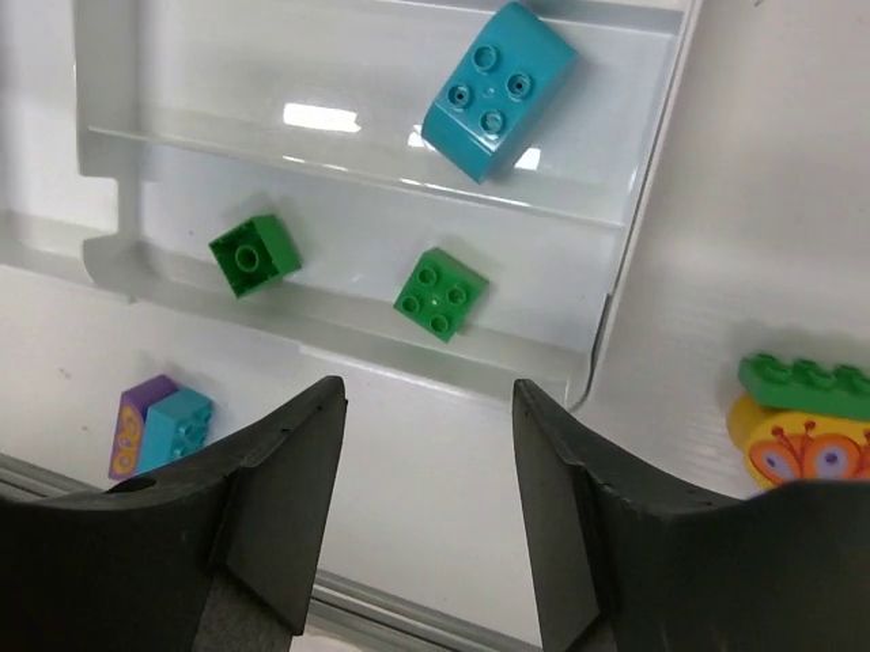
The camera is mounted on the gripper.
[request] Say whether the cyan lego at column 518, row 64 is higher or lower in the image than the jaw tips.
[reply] higher
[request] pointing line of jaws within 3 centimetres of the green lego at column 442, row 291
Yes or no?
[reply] no
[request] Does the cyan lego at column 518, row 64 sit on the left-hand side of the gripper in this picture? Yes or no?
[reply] no
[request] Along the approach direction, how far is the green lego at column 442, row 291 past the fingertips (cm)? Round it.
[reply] 9 centimetres
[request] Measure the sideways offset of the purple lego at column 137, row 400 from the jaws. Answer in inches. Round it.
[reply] left by 7 inches
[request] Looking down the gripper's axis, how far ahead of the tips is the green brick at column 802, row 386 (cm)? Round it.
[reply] 4 centimetres
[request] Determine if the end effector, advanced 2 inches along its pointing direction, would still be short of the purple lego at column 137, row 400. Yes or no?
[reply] yes
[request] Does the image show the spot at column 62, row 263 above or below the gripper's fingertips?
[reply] above
